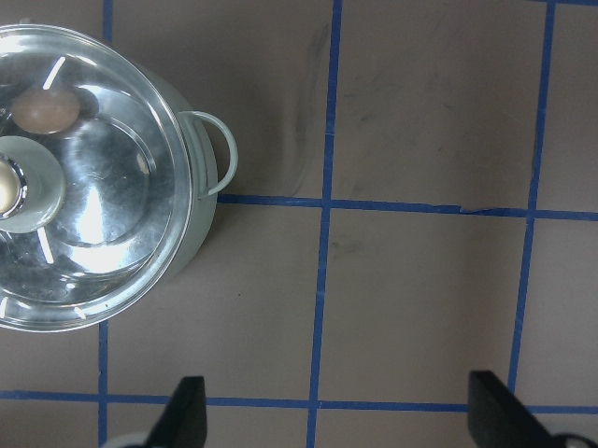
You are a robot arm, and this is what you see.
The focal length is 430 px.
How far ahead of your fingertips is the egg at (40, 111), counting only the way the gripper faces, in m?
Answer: Roughly 0.255 metres.
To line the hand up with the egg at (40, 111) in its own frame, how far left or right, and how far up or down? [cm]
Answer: 25.5 centimetres to the left, 14.0 centimetres up.
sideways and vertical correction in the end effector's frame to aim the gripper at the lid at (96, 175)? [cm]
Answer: 21.8 centimetres to the left, 8.2 centimetres up.
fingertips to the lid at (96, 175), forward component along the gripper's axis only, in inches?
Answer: Roughly 11.1 inches.
